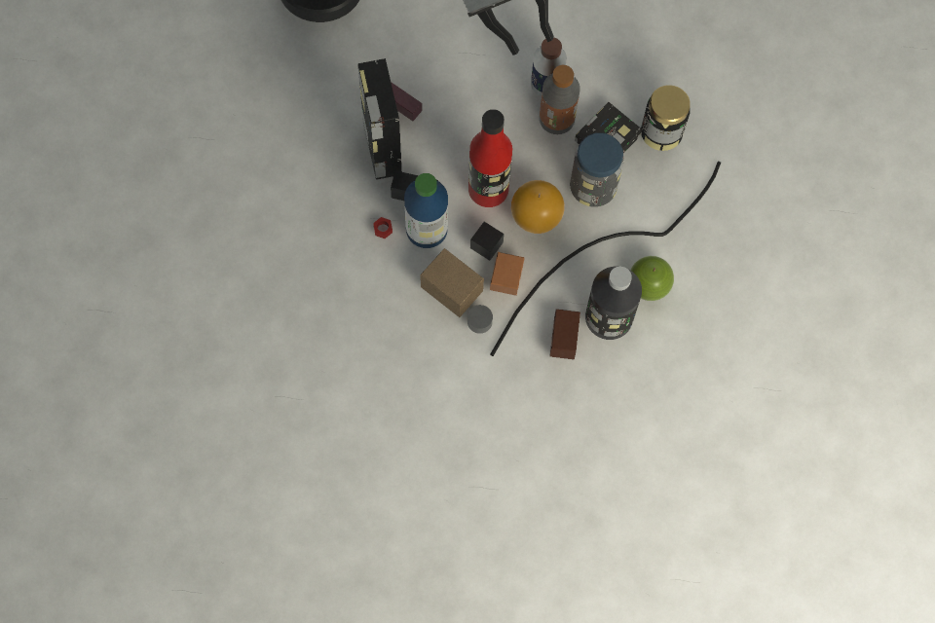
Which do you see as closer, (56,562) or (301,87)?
(56,562)

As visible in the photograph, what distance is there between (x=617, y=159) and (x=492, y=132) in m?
0.206

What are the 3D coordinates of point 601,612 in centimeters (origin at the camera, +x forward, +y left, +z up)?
(228.5, -18.1, -40.8)

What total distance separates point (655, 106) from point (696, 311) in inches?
11.82

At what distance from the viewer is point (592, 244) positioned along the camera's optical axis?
2461mm

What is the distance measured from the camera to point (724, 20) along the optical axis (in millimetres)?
2594

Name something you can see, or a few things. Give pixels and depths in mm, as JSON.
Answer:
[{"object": "cube", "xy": [487, 240], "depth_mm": 2428}, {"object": "block", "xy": [506, 274], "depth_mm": 2418}]

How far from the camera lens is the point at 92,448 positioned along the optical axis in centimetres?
235.2

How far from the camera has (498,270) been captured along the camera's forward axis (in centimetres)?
241.9

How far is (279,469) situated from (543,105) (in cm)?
65.1

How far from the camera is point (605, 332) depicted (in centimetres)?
239.0

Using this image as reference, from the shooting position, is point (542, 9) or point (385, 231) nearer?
point (542, 9)

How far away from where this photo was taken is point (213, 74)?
8.366 feet

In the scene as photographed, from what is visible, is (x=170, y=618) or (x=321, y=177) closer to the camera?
(x=170, y=618)

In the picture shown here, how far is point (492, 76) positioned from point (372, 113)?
301mm

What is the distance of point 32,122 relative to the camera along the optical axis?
251.9 cm

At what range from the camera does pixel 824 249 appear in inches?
97.20

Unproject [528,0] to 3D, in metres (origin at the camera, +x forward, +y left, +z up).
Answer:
(2.601, -0.094, 0.479)
